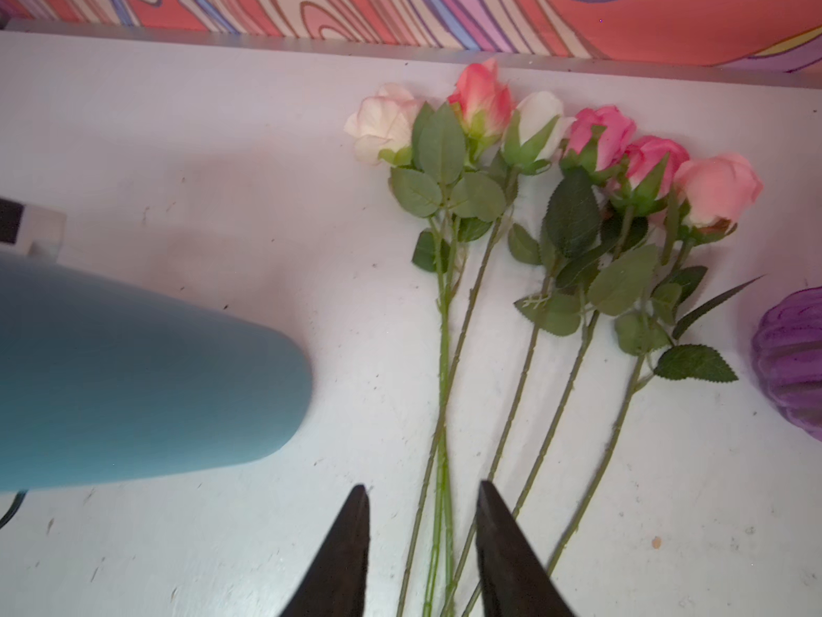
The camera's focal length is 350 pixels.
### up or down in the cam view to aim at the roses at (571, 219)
Up

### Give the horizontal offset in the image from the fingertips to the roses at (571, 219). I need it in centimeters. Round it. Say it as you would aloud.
Right: thirteen centimetres

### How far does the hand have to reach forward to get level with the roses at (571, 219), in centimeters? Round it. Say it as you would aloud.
Twenty-two centimetres

